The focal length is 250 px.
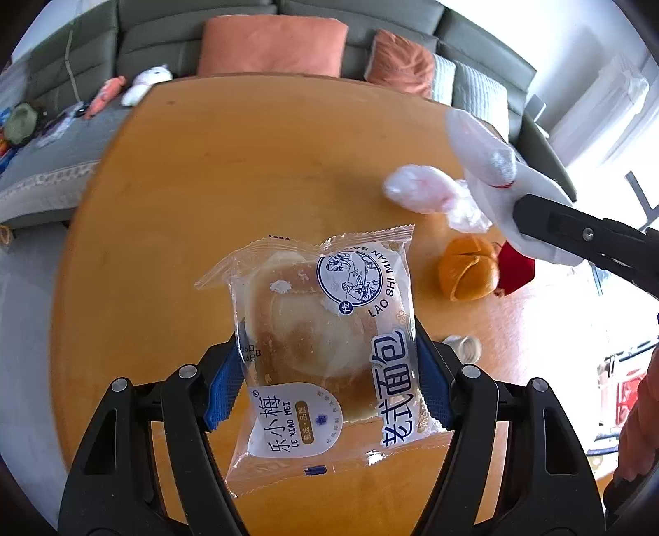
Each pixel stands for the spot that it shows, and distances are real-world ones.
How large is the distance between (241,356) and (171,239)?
0.506 feet

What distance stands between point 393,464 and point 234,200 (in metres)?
0.263

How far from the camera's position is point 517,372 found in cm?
20.6

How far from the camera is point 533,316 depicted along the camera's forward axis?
0.810 ft

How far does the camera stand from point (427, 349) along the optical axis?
3.26 inches

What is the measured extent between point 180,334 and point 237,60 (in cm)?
95.8

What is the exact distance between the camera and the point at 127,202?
0.613 feet

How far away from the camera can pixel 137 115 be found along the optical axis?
0.240 m

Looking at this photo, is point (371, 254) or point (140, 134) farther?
point (140, 134)

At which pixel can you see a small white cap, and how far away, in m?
[463,346], 0.179 m

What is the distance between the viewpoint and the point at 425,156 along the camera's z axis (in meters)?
0.316

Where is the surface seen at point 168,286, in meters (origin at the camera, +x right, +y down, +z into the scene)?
(-0.126, 0.017, 0.169)

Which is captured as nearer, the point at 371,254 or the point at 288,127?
the point at 371,254

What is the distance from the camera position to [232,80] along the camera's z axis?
0.309 meters

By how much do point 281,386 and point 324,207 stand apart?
0.600ft

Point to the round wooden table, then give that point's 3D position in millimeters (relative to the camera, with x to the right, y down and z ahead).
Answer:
(206, 198), at (-115, -61, 209)

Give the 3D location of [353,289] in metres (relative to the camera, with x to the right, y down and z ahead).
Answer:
(0.008, 0.009, 0.092)

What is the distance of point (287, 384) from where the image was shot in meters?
0.080

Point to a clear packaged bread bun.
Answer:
(325, 338)

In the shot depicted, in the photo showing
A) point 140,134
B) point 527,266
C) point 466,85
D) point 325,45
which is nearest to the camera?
point 527,266
